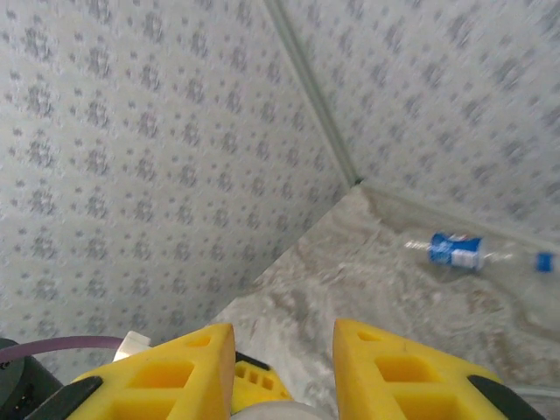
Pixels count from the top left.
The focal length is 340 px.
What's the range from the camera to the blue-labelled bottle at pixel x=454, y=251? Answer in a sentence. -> The camera is 57.4 cm from the blue-labelled bottle at pixel x=454, y=251.
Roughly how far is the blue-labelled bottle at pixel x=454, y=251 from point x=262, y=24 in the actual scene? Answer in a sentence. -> The distance is about 58.1 cm.
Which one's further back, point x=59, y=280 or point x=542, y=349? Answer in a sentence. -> It would be point x=59, y=280.
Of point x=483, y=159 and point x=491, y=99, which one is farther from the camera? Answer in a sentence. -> I'd go with point x=483, y=159.
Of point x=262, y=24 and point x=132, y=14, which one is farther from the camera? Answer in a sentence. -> The farther one is point x=262, y=24.
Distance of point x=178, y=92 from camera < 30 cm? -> no
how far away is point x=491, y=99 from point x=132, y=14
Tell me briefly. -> Straight line: 60.0 cm.
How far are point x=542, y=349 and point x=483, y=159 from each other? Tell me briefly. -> Approximately 30.2 cm.
